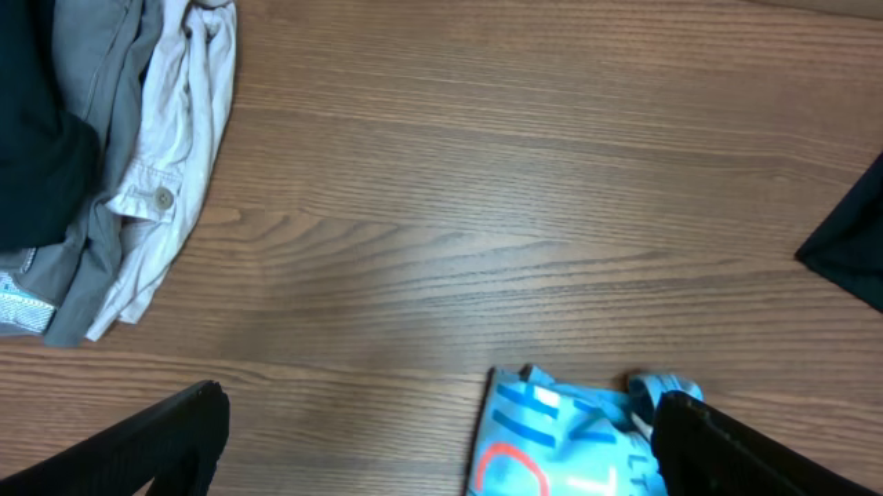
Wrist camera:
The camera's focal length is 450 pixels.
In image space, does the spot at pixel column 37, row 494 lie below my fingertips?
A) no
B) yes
B)
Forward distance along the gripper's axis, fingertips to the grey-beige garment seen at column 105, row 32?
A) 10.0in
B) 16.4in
A)
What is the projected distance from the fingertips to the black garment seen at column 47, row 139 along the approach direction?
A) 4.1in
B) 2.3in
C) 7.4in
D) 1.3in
C)
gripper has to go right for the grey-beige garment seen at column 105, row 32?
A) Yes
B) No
B)
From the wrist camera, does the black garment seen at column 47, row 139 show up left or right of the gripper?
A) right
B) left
B)
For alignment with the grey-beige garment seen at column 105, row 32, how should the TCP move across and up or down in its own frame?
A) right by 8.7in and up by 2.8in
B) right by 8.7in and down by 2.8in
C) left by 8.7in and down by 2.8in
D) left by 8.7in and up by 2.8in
D)
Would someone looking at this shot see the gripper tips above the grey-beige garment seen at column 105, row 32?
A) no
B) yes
A)
